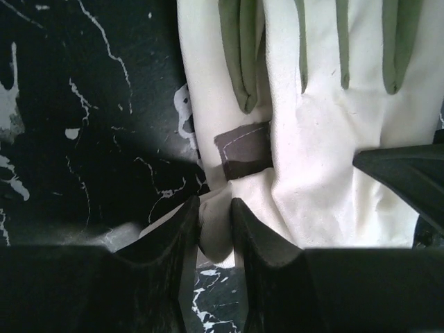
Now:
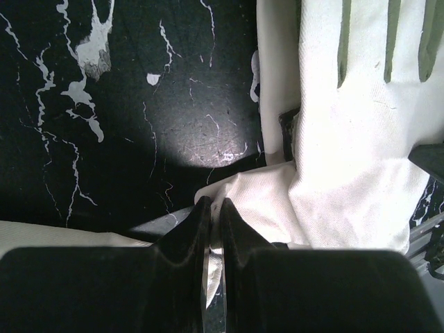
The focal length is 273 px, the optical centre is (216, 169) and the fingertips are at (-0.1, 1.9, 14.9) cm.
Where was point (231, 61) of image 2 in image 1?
[152, 104]
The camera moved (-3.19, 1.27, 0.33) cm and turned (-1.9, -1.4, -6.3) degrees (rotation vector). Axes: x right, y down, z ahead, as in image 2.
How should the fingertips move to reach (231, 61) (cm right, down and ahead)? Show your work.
Same point in image 1: (152, 104)
Lens distortion: small
With the camera's turn undone = (152, 104) rotated by (1.9, 1.4, 6.3) degrees = (166, 88)
Parallax in x = 166 - 231 = -65 px
Pixels from centre = 166 - 216 = -50 px
Depth = (focal length * move right - pixels from centre * move ahead) / parallax = (273 * (-3.19) - (-50) * 0.33) / (-65) = (-870.87 - (-16.5)) / (-65) = -854.37 / (-65) = 13.1 cm
Right of the camera = (x - centre x) * depth / focal length = (231 - 216) * 13.1 / 273 = 0.7 cm
Down from the camera = (y - centre y) * depth / focal length = (61 - 169) * 13.1 / 273 = -5.2 cm
Offset = (right, down, depth) - fingertips = (0.7, -5.2, 13.1) - (-0.1, 1.9, 14.9) = (0.8, -7.1, -1.8) cm
Is that point where the fingertips would close? no
